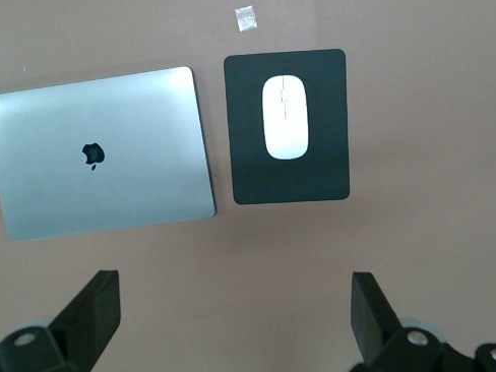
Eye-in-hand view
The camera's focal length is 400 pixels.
Prompt: Still short of the white mouse at pixel (284, 91) after the jaws advance 70 cm straight ahead?
Response: nope

Prompt: Tell me the horizontal and vertical moves to align the end effector with the white mouse at pixel (284, 91). (in centimetres)
Response: Move 4.0 cm to the right and 8.4 cm up to align with the white mouse at pixel (284, 91).

